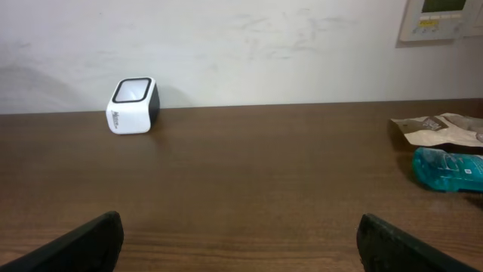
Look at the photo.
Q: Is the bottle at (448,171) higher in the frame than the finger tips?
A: yes
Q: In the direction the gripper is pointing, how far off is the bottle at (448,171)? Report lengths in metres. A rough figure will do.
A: 0.20
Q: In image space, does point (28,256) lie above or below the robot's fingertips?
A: below
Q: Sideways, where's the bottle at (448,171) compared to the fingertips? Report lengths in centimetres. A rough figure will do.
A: right by 27
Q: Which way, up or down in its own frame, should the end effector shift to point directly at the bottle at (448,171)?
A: down
